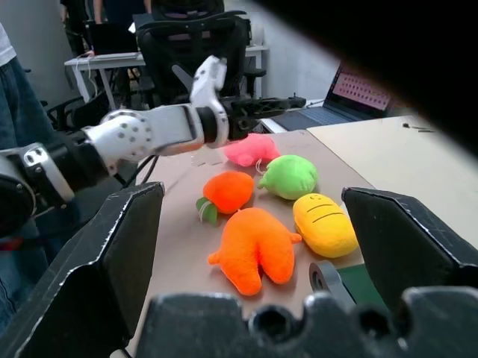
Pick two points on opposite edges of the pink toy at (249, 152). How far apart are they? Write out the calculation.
Physical span: about 8.9 cm
Endpoints: (232, 161), (273, 140)
Apparent span = sqrt((273 - 232)^2 + (161 - 140)^2) = 46 px
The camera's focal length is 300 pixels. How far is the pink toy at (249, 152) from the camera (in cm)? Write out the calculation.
Depth = focal length * physical span / apparent span = 300 * 8.9 / 46 = 58.0 cm
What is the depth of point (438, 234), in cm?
6.3
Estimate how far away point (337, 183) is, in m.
0.503
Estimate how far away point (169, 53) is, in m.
1.164
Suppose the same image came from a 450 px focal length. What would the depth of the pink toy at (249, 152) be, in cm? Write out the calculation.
Depth = focal length * physical span / apparent span = 450 * 8.9 / 46 = 87.1 cm
